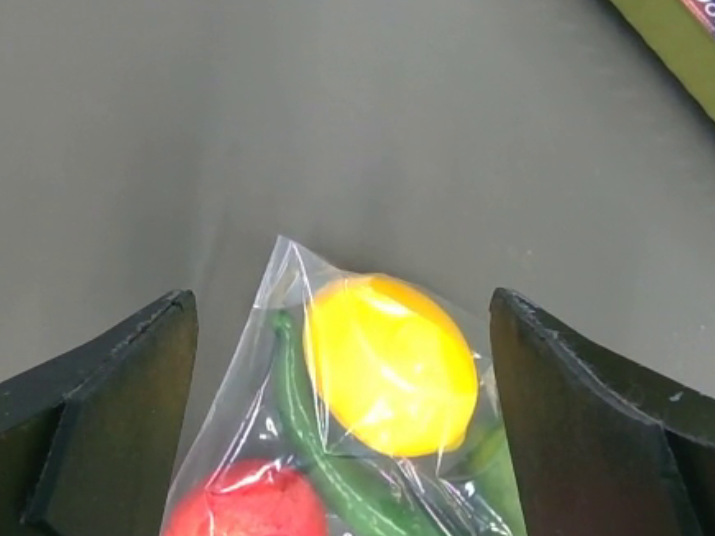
If I'm facing the camera, should I look to my left or right of the yellow lemon to find the red fruit @ x=250, y=526?
right
A crop window is centered on the red fruit @ x=250, y=526. To re-center it on the yellow lemon, which way should it slide, right or left?
right
Treated as a south-up map, would the red fruit @ x=250, y=526 lie to the south of the yellow lemon?
no
If the photo is revealed on screen with a downward wipe, which of the yellow lemon or the red fruit @ x=250, y=526 shows up first?
the yellow lemon
